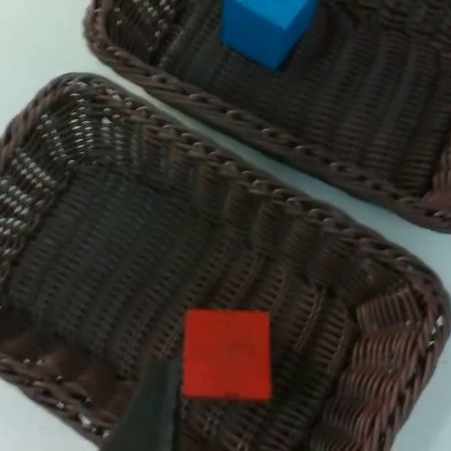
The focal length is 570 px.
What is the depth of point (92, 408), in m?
0.329
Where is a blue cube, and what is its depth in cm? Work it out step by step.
Position in the image: (261, 28)
Edges: (222, 34), (303, 34)
Size in pixels = 303 − 222 = 81 px
Physical size ≈ 6.0 cm
Distance = focal length × physical size ÷ size in pixels = 570 × 6.0 ÷ 81 = 42.2 cm
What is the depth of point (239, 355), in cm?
32.7
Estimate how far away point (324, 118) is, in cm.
41.3
